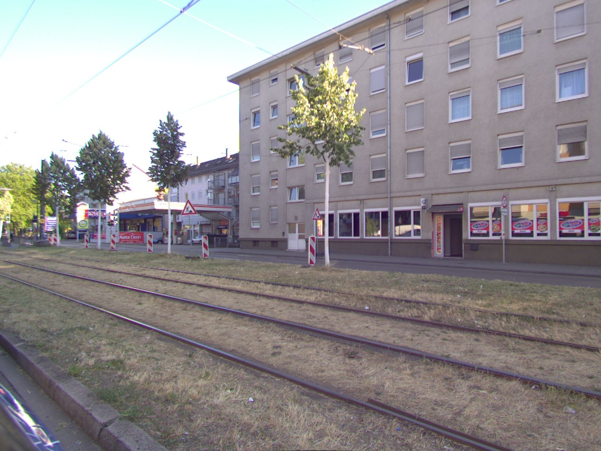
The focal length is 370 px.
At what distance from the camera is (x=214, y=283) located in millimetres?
10928

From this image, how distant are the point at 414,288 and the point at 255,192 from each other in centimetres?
2375

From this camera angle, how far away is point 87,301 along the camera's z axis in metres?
8.10

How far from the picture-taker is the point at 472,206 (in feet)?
63.2

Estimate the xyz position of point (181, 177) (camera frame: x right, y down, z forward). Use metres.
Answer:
(-6.43, -2.54, 20.77)

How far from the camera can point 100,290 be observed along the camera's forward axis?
970 cm

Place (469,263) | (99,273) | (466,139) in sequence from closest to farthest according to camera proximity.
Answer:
(99,273) < (469,263) < (466,139)

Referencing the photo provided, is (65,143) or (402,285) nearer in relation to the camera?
(402,285)

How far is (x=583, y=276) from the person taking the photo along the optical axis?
13.4 m

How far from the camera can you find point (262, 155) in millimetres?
30631

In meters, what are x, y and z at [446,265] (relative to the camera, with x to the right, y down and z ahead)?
(6.89, 1.84, 17.29)

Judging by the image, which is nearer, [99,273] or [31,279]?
[31,279]

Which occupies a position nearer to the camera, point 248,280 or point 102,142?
point 248,280

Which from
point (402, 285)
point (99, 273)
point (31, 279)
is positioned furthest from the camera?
point (99, 273)

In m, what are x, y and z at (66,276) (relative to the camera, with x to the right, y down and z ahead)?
(-7.91, 1.67, 13.15)

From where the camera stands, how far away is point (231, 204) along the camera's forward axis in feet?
194

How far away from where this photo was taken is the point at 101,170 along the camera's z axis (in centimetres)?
2617

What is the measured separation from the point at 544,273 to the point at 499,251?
13.5 ft

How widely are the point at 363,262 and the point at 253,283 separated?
34.6 ft

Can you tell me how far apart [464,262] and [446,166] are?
5302 millimetres

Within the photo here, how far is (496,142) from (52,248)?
3534 centimetres

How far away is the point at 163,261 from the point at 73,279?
593 cm

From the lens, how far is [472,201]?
19.2m
